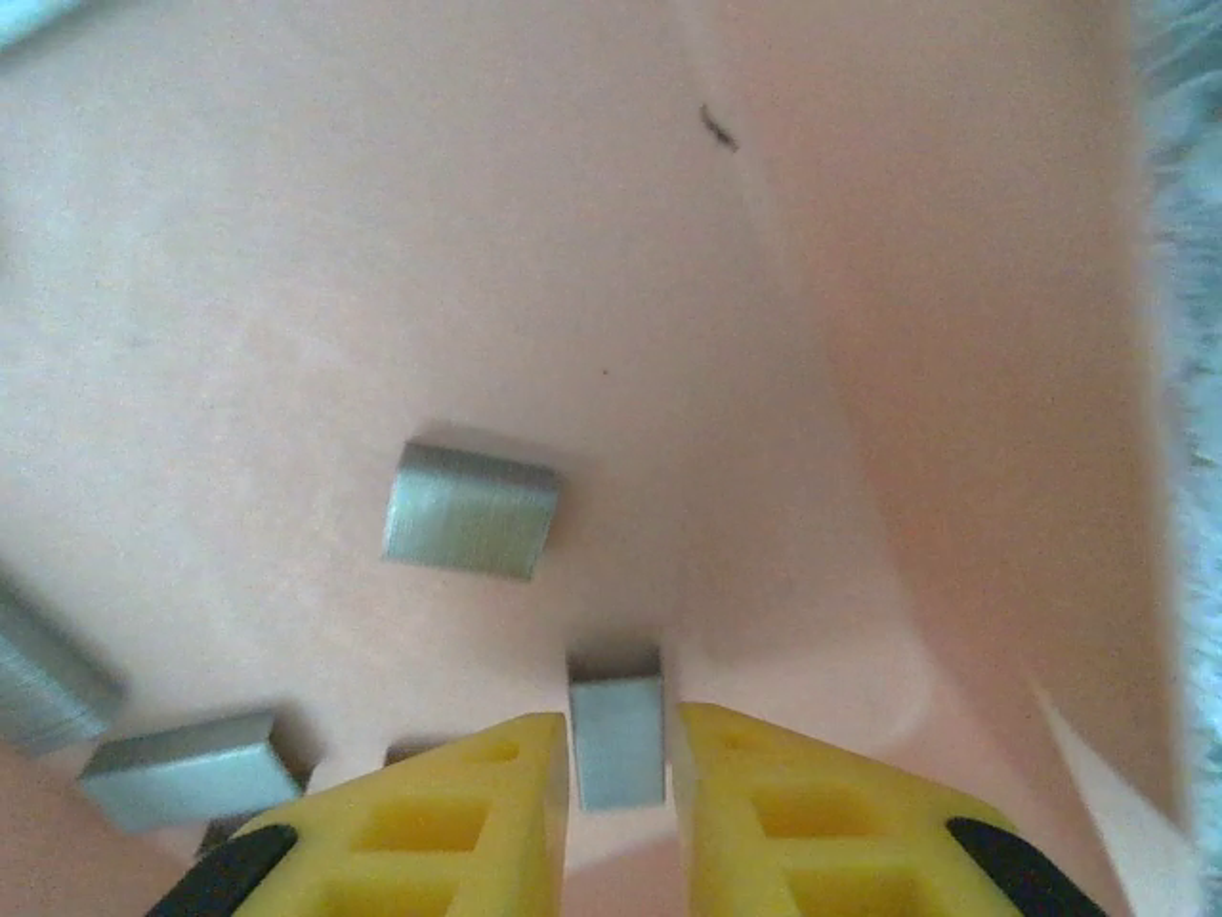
Estimate the small grey staple block at pixel [468, 511]'s real width, not how big it looks in the image. (in m) No need to be exact.
approximately 0.02 m
